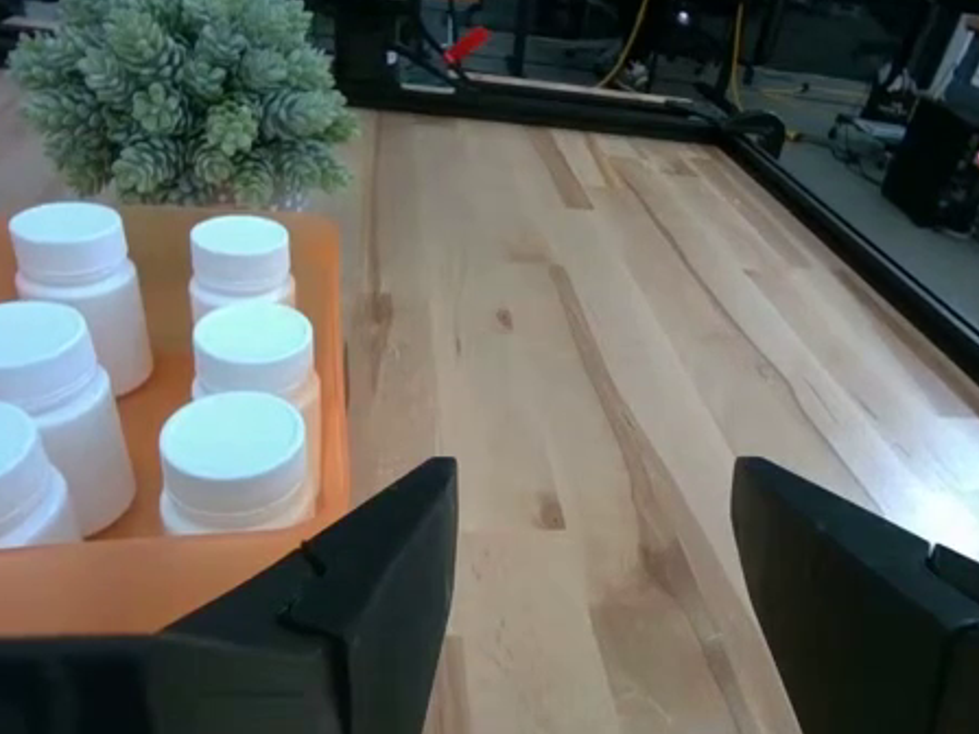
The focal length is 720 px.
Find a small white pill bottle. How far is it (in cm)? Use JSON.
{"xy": [239, 243], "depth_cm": 23.7}
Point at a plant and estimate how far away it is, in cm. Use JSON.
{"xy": [186, 112], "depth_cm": 31.3}
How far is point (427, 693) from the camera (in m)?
0.09
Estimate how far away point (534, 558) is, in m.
0.26
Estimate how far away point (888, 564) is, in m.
0.07
